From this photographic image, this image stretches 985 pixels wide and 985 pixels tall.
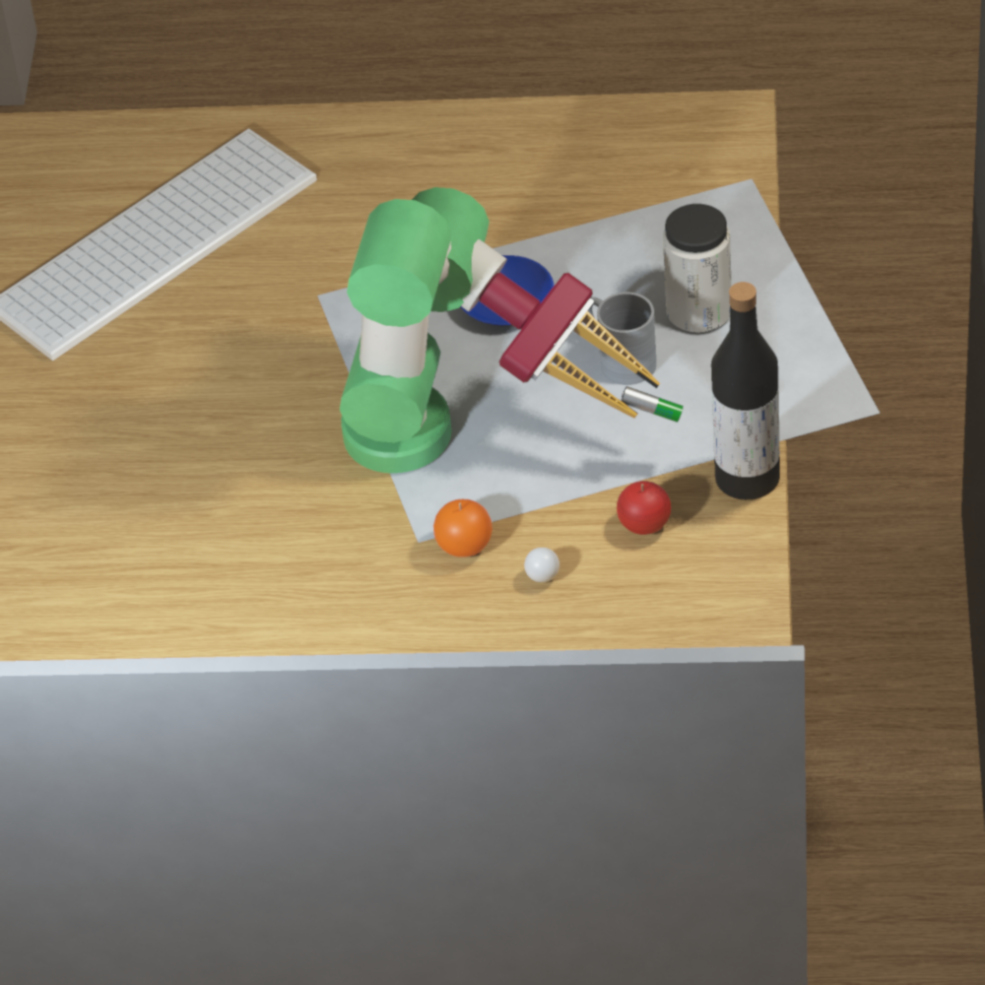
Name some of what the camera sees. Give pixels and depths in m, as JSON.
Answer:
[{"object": "ball", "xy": [542, 564], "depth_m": 4.090}, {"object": "mug", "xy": [629, 332], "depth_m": 4.253}]

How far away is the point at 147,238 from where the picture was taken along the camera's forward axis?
452.7 centimetres

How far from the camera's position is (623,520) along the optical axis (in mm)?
4133

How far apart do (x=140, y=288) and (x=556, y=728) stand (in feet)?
3.065

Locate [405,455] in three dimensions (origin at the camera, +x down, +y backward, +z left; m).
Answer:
(-0.043, -4.223, 0.102)

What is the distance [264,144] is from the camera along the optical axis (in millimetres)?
4629

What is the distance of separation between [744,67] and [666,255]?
1716 mm

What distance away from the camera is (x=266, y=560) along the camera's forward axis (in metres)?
4.170

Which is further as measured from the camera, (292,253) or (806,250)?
(806,250)

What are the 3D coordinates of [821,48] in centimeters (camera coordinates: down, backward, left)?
(-73.2, -597.0, -54.4)

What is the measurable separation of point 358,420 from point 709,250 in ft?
1.525

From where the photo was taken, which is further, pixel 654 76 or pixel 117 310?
pixel 654 76

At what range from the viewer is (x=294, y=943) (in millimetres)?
4175

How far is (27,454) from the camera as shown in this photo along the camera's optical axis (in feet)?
14.144

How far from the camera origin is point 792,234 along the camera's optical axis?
567.7 cm

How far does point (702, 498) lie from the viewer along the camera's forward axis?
13.738ft

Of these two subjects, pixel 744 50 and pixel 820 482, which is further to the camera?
pixel 744 50

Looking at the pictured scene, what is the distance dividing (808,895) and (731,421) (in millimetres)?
970
